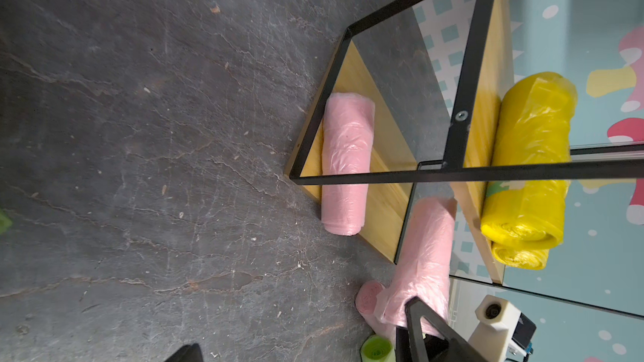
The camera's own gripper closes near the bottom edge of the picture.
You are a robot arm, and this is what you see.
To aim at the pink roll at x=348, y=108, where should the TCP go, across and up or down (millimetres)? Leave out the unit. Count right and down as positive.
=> [31, -64]
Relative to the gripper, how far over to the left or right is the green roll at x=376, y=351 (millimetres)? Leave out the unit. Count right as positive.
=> 92
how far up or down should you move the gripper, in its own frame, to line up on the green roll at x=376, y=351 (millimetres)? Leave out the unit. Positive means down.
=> 283
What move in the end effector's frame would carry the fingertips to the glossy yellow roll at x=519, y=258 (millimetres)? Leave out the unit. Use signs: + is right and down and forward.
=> [191, 54, 138]
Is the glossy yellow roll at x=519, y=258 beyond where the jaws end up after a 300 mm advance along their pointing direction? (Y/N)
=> N
